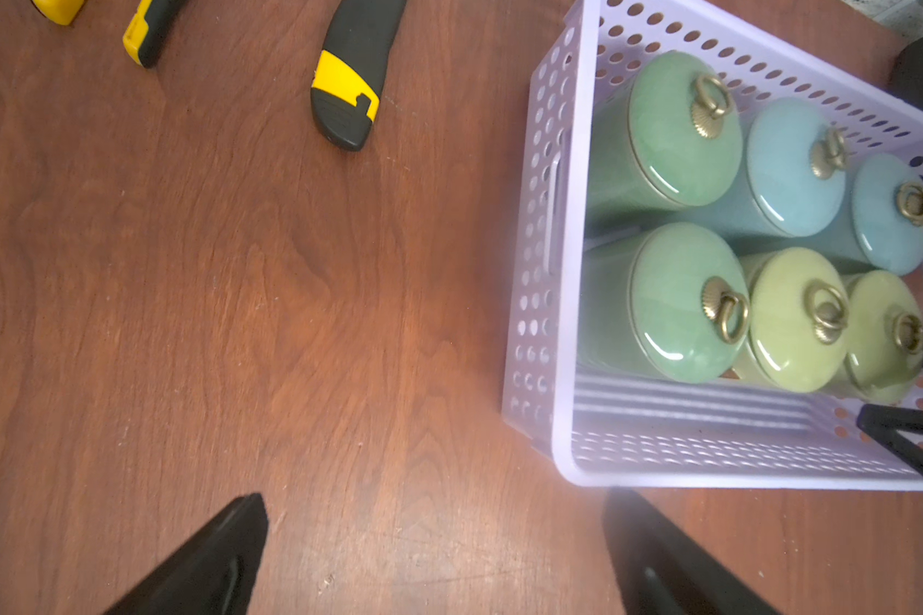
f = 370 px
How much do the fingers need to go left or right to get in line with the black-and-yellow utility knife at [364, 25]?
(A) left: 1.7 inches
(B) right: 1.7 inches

A

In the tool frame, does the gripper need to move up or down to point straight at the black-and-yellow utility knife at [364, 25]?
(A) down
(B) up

B

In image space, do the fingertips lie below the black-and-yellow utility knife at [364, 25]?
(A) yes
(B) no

A

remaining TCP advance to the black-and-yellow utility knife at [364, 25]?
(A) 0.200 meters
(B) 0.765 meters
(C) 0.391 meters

A

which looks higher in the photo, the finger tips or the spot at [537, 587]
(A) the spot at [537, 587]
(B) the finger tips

B

